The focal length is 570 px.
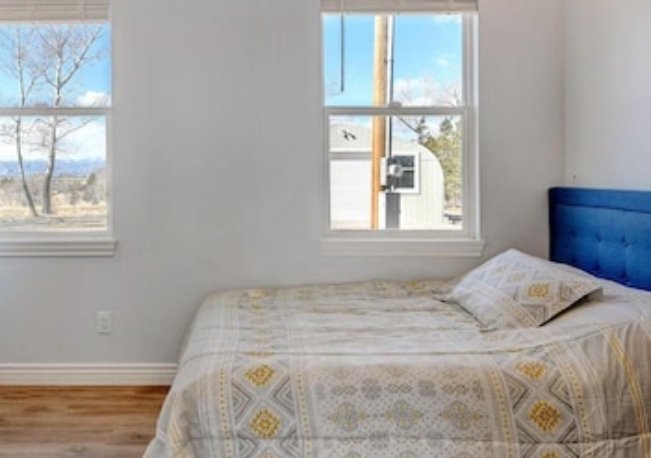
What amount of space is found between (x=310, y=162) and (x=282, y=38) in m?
0.70

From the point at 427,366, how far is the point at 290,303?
100cm

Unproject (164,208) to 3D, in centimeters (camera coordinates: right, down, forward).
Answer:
(-90, -12, 308)

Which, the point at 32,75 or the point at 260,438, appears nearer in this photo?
the point at 260,438

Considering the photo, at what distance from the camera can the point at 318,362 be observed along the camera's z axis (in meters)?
1.92

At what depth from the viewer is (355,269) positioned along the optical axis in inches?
129

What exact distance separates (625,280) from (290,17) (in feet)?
6.88

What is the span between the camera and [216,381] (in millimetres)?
1814

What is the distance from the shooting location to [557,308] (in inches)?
93.6

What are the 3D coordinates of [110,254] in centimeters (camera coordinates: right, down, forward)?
(-120, 14, 305)

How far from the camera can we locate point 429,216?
11.1 ft

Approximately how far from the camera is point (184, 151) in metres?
3.07

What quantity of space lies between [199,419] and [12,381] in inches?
72.6

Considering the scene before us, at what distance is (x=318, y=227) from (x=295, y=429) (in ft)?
5.03

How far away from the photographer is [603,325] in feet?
6.97

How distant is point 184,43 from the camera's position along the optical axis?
3.02 m

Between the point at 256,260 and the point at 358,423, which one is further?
the point at 256,260

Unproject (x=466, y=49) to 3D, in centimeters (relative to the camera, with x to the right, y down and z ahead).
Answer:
(78, -103, 332)

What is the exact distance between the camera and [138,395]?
2.95m

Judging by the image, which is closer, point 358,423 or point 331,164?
point 358,423

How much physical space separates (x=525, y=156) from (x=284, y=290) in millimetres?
1546
